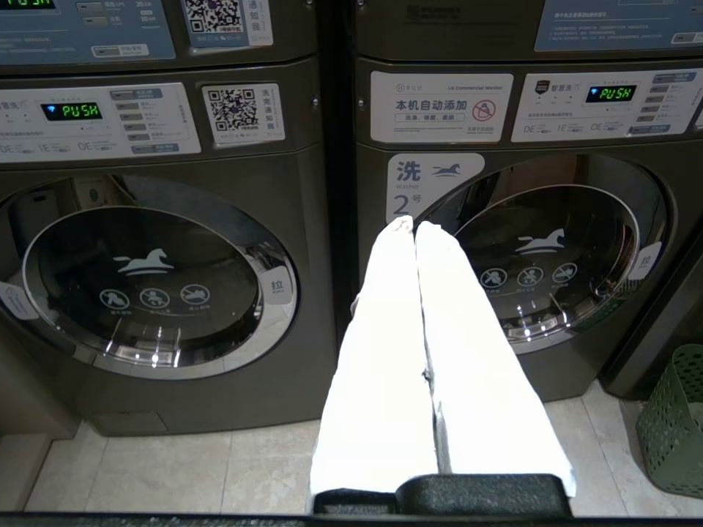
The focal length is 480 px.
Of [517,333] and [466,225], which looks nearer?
[466,225]

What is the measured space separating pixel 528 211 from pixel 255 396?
77.3cm

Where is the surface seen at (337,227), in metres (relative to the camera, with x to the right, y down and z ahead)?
(-0.026, -0.068, 0.900)

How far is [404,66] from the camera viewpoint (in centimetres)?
63.0

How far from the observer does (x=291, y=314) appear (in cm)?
98.6

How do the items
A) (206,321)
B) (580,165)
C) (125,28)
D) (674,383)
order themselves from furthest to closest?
1. (674,383)
2. (206,321)
3. (580,165)
4. (125,28)

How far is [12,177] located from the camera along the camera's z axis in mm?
712

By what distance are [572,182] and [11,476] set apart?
4.847ft

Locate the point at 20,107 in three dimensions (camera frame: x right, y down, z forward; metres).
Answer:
(-0.424, -0.200, 0.634)

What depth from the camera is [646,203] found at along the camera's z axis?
83.8cm

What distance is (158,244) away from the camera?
0.842 metres

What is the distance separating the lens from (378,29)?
600 millimetres

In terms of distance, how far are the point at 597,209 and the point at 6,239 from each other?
1007mm

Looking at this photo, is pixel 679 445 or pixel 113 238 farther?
pixel 679 445

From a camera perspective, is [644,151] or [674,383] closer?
[644,151]

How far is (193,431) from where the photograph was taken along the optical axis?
1.288 m

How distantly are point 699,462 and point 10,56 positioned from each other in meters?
1.441

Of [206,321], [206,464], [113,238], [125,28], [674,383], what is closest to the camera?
[125,28]

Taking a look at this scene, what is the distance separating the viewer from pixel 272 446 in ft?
4.218

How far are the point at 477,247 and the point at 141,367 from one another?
74.8cm

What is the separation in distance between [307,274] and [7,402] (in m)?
0.872

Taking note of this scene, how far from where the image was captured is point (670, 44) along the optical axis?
61.6 centimetres

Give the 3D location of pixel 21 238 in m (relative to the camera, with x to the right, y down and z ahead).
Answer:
(-0.544, -0.040, 0.813)
